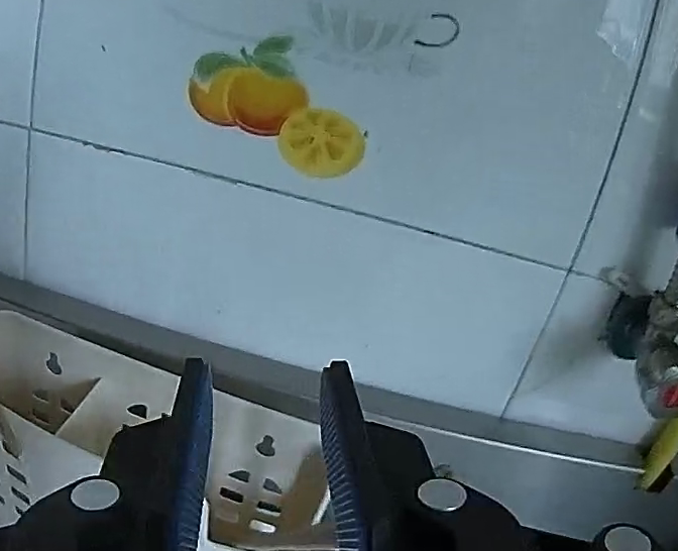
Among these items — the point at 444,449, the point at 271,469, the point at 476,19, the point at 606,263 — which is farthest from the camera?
the point at 444,449

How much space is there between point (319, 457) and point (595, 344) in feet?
0.609

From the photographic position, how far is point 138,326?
387mm

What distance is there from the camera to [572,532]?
399mm

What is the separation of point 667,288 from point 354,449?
11.14 inches

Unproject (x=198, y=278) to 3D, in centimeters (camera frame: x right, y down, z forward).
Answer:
(-8.5, 0.2, 37.1)

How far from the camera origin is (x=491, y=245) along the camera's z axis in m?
0.342

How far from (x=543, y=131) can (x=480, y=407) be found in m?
0.179

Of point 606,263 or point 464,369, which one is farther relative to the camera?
point 464,369

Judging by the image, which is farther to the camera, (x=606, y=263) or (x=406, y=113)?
(x=606, y=263)

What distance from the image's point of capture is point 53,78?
32.2 cm

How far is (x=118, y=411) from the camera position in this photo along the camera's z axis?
31.5 cm

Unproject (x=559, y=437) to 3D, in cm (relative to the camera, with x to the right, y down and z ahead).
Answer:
(14.8, 10.8, 38.6)

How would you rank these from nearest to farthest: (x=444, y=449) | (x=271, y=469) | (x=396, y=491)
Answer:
(x=396, y=491) < (x=271, y=469) < (x=444, y=449)

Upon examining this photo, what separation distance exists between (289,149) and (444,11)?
11.1cm

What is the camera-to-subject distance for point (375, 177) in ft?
1.088

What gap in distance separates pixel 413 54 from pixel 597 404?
0.824 feet

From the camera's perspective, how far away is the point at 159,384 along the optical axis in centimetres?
30.6

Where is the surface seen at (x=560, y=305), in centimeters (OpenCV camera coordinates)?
(13.2, 1.9, 35.3)

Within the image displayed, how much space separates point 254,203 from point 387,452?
0.872 feet

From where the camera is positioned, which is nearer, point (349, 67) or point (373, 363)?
point (349, 67)

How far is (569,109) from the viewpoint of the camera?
30.4 cm

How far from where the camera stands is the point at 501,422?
38.9cm
